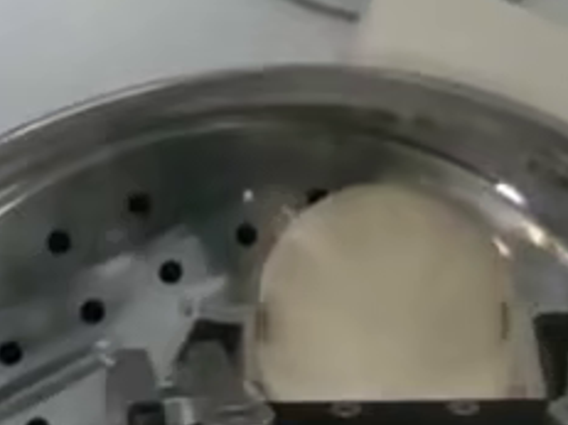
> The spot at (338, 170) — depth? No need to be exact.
about 26 cm
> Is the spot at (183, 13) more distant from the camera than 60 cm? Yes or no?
no
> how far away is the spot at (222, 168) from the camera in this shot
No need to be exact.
about 25 cm
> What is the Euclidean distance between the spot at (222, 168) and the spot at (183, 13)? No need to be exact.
about 17 cm
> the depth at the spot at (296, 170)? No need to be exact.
about 25 cm
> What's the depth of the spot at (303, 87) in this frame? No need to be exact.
about 22 cm
